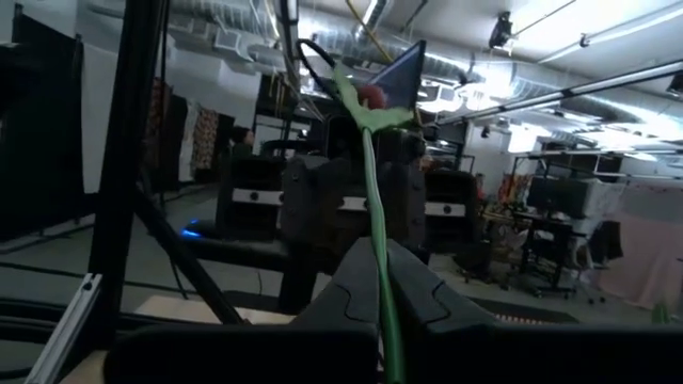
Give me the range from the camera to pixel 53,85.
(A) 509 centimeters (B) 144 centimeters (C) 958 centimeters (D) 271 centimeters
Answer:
D
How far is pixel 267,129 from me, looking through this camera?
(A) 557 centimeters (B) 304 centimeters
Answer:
A
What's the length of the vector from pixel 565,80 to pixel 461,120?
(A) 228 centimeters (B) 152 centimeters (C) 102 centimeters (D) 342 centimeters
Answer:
B
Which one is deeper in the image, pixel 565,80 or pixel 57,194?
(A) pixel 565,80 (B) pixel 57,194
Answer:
A
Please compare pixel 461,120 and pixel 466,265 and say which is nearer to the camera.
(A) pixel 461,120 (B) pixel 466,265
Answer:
B
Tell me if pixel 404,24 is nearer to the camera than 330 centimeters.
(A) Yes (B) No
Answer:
B
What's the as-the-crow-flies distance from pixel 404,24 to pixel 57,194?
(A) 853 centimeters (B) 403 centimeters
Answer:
B
